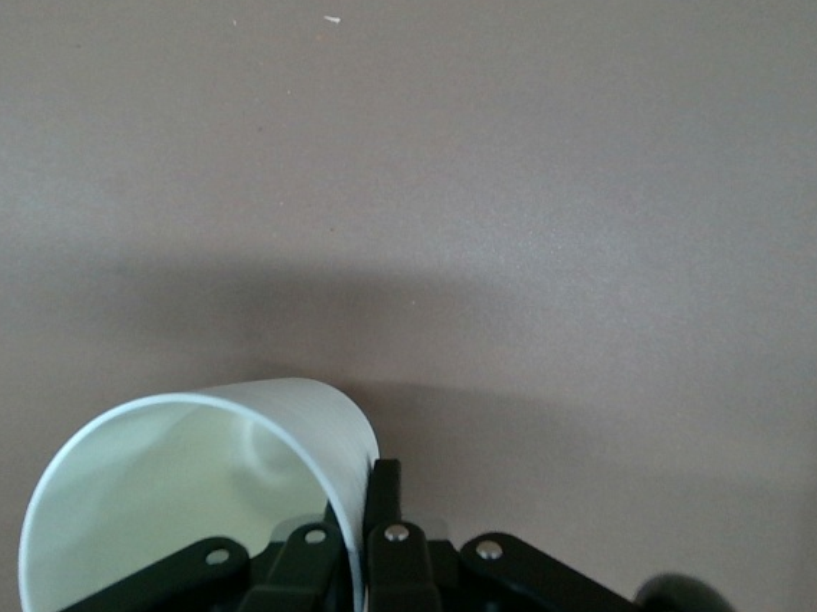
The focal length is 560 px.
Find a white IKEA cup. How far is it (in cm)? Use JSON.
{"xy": [163, 473], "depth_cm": 16.4}
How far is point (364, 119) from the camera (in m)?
0.211
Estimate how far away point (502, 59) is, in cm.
20.8
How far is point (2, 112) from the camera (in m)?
0.218
